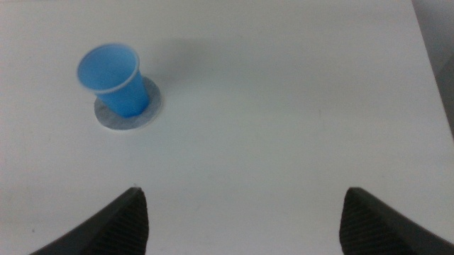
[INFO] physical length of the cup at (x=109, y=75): 91 millimetres
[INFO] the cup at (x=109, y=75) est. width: 63 millimetres
